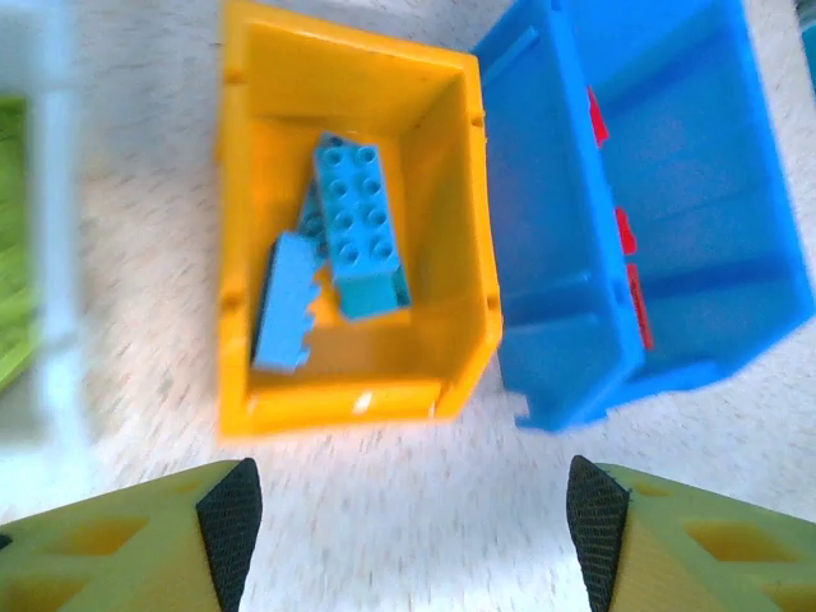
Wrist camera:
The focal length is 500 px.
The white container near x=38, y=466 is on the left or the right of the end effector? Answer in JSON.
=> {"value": "left"}
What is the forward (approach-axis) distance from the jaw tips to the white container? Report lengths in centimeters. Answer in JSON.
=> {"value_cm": 8.7}
